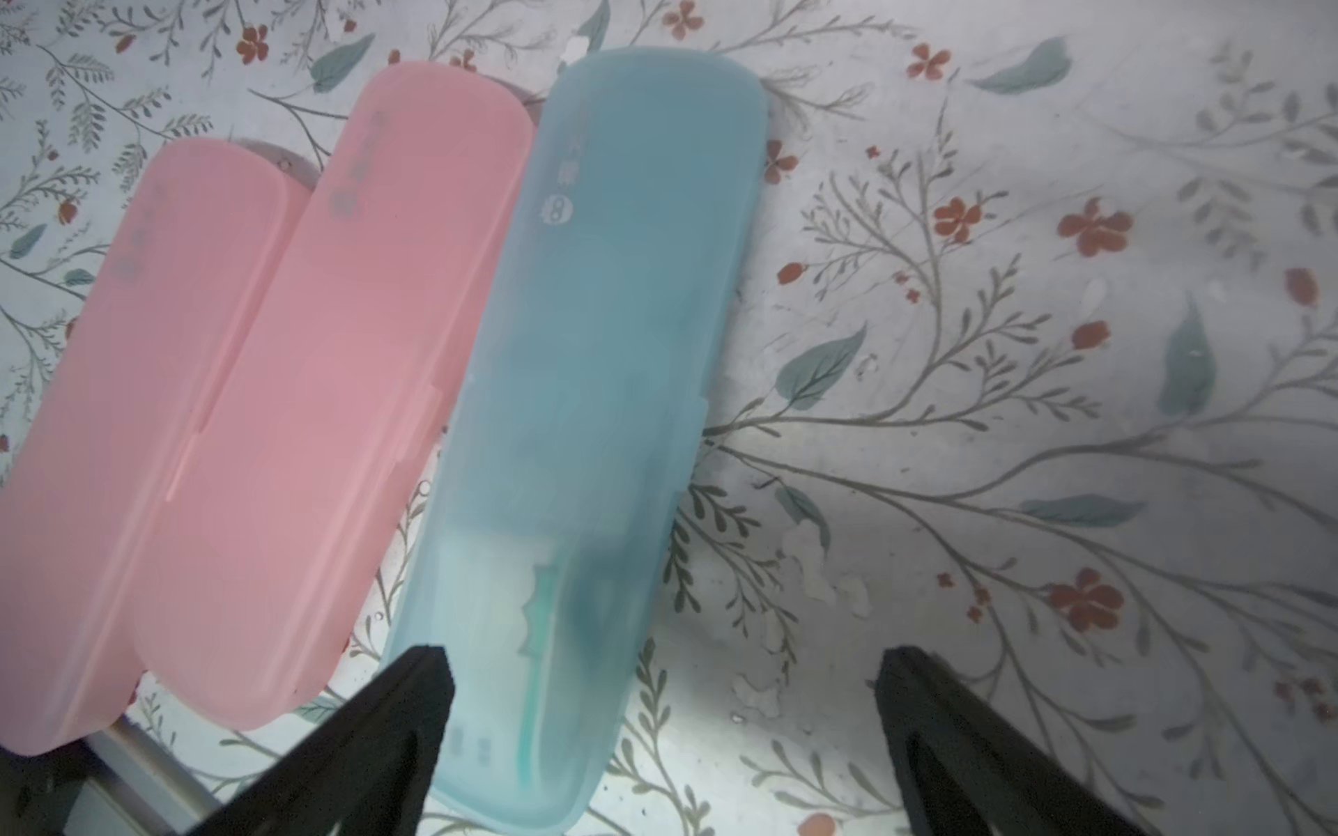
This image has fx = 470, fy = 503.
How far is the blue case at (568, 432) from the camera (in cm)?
14.8
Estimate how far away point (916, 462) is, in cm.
13.7
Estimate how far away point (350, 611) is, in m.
0.162
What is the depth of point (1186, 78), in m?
0.136
